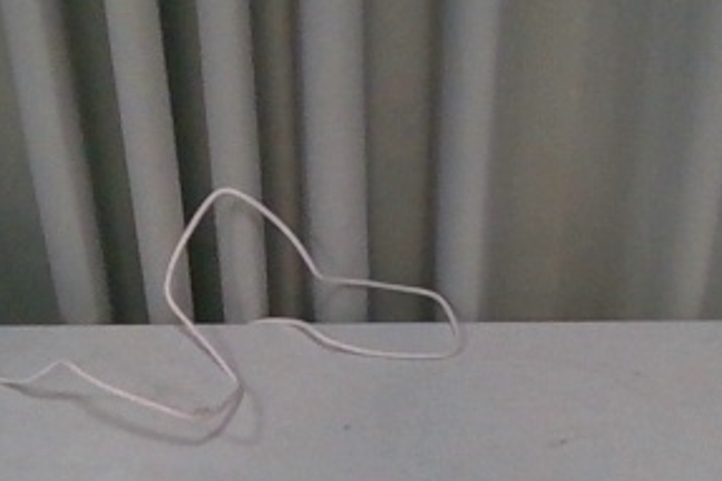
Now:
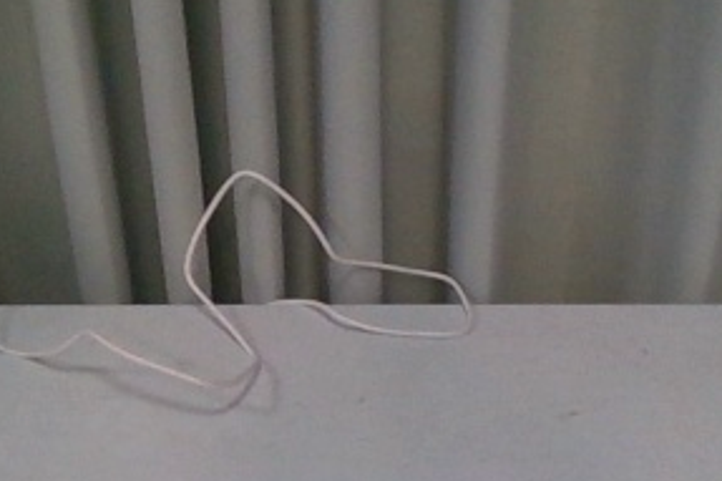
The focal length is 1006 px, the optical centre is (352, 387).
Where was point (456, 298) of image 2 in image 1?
[444, 316]
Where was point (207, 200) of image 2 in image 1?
[187, 217]
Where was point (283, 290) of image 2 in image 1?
[266, 307]
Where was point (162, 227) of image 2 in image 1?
[141, 243]
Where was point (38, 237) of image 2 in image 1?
[14, 253]
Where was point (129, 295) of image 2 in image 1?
[108, 312]
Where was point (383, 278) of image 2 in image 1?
[369, 295]
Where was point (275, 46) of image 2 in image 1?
[255, 58]
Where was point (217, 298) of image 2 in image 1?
[198, 316]
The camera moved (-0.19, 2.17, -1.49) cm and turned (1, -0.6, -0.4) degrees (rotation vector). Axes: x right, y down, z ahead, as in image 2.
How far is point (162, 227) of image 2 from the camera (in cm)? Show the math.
In image 1: (141, 243)
Lens distortion: small
Corrected for the turn = (141, 243) rotated by (-1, 0.6, 0.4) degrees = (153, 260)
Shift in y = 260 − 227 = 33 px
Pixels from centre = 260 − 387 = -127 px
Depth = (focal length × move down − pixels from centre × move ahead) / shift = (1006 × 2.17 − (-127) × (-1.49)) / 33 = (2183.02 − 189.23) / 33 = 1993.79 / 33 = 60.4 cm
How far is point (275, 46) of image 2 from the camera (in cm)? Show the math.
In image 1: (255, 58)
Lens distortion: small
Corrected for the turn = (255, 58) rotated by (-1, 0.6, 0.4) degrees = (268, 77)
Shift in y = 77 − 46 = 31 px
Pixels from centre = 77 − 387 = -310 px
Depth = (focal length × move down − pixels from centre × move ahead) / shift = (1006 × 2.17 − (-310) × (-1.49)) / 31 = (2183.02 − 461.9) / 31 = 1721.12 / 31 = 55.5 cm
